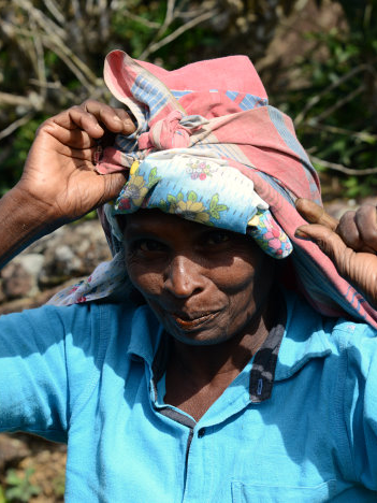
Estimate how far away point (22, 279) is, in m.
4.418
